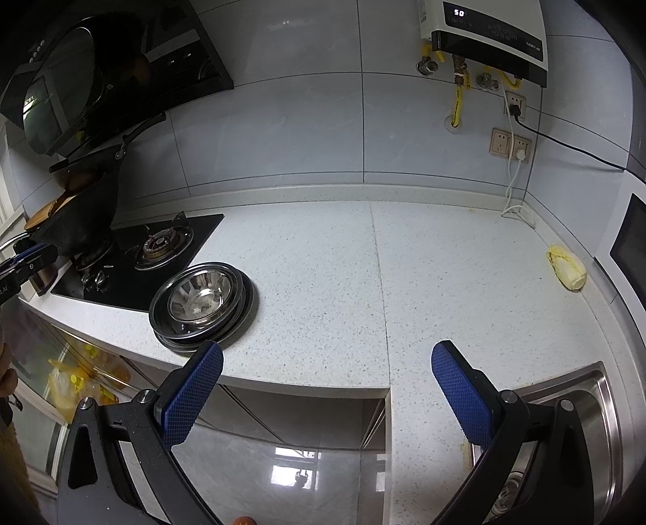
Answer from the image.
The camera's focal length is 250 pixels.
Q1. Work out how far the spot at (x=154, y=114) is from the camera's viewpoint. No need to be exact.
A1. 445 millimeters

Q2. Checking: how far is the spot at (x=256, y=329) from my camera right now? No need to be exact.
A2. 349 millimeters

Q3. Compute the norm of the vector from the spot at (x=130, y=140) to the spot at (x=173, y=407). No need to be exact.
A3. 733 millimeters

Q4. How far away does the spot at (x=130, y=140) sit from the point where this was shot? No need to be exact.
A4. 445 millimeters

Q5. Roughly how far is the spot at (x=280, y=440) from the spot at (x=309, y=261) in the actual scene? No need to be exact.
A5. 670 millimeters

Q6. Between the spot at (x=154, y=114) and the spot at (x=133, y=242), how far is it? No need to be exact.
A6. 385 millimeters

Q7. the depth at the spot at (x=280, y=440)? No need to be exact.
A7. 716 millimeters

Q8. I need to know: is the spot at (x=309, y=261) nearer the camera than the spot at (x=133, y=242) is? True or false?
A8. true

